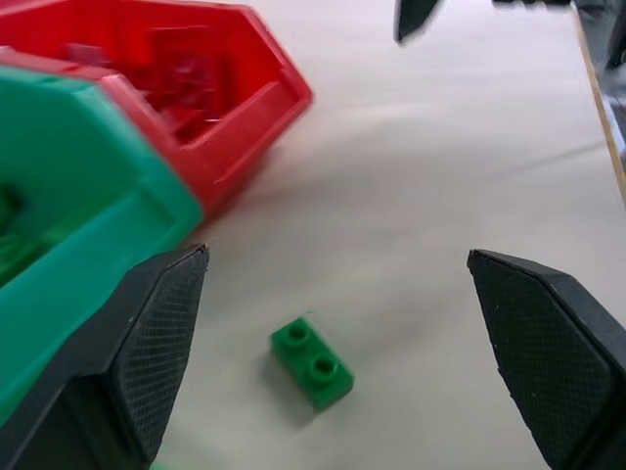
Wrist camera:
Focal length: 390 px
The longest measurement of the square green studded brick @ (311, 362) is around 3.1 cm.
